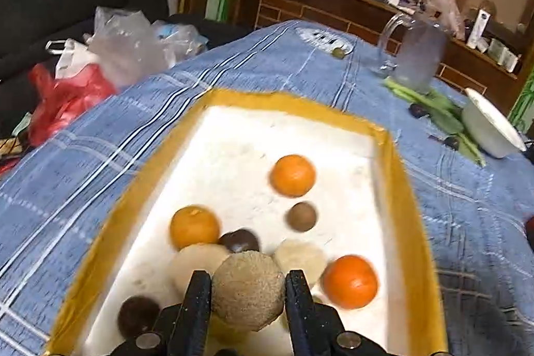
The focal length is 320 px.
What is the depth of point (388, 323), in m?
0.187
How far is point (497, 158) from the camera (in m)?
0.418
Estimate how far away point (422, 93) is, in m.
0.485
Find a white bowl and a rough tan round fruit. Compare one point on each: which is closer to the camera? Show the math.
White bowl: at (493, 126), depth ~ 36.8 cm
Rough tan round fruit: at (248, 296), depth ~ 10.8 cm
Depths: 10.8 < 36.8
Closer to the camera: rough tan round fruit
